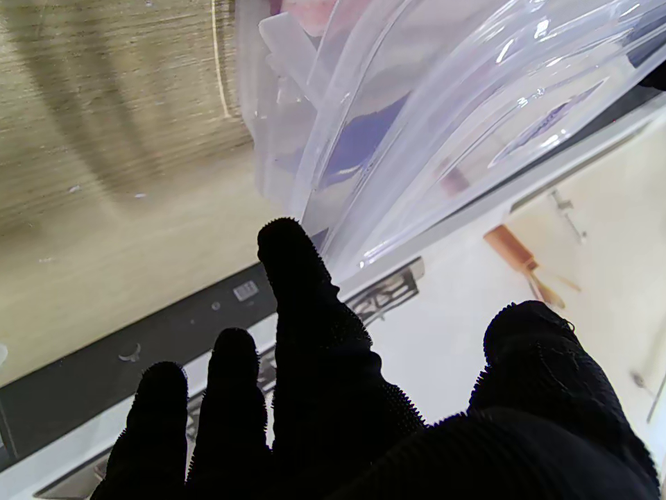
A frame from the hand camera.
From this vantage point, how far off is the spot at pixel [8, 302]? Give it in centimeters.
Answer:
Approximately 22.8cm.
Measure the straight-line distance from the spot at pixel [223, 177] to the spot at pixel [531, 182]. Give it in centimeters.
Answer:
60.6cm or so.
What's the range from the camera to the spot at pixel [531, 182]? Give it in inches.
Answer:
The depth is 26.3in.
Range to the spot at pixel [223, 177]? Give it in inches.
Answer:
It's 9.2in away.
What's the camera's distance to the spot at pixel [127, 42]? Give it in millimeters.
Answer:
That's 122mm.
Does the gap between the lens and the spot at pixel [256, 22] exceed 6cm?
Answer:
yes
